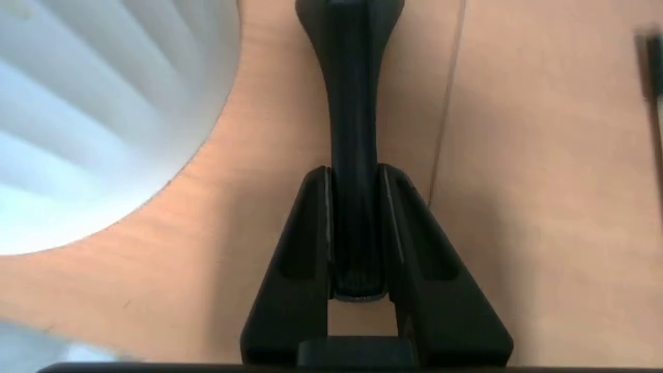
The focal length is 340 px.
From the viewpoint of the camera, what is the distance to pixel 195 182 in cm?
13.7

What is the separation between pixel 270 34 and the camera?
0.487ft

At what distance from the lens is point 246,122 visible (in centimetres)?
14.2

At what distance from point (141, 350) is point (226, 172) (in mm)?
73

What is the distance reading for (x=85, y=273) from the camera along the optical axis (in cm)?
13.0

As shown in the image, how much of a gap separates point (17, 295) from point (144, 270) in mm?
48

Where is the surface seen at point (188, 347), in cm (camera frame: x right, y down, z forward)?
(-5.3, 6.1, 12.5)

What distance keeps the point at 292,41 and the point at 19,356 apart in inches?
6.30

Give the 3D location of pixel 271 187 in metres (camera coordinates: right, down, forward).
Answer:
(-0.023, 0.001, 0.136)

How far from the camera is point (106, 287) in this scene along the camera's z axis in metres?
0.129

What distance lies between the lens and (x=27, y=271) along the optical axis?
13.0 centimetres

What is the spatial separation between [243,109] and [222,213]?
0.045 metres

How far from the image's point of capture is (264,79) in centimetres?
14.5

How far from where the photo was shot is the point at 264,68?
146mm

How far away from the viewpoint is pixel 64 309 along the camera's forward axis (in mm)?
127

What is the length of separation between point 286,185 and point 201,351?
70 millimetres

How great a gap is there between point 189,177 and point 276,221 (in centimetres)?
4.0

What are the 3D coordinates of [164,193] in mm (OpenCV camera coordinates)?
(-67, 4, 137)
